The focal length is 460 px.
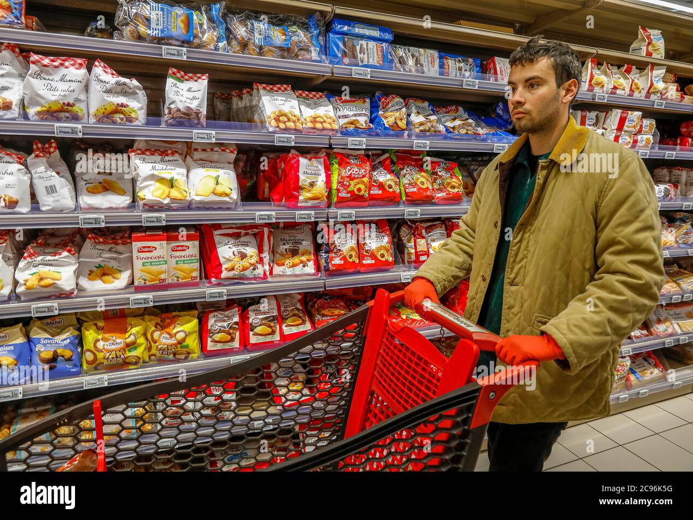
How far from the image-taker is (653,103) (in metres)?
3.33

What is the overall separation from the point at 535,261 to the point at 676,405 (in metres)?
2.94

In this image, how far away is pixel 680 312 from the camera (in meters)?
3.69

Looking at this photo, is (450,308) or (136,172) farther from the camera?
(450,308)

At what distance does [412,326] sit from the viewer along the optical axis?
2854 millimetres

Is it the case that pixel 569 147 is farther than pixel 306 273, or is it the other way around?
pixel 306 273

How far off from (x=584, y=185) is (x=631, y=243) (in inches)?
8.8

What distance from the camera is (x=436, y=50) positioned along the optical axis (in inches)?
118

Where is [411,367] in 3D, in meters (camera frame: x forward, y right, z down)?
(1.34, 0.19, 0.31)

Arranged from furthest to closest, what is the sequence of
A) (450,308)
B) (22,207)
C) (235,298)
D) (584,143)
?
(450,308) > (235,298) > (22,207) > (584,143)

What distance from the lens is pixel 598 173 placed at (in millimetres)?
1349

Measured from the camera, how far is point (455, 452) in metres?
1.04

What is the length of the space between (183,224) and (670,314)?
12.2 ft

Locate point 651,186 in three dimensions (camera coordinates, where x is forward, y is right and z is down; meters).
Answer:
(1.35, 0.90, -0.21)

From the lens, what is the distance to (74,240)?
7.57ft

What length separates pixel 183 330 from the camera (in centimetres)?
236

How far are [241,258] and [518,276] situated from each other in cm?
145

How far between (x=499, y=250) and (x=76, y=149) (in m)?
2.04

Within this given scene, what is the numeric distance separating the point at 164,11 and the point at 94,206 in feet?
3.12

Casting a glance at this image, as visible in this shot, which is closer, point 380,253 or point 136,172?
point 136,172

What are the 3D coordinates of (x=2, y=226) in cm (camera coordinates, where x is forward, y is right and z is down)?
(196, -147, -14)

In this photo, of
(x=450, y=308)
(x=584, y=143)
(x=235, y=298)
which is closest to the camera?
(x=584, y=143)
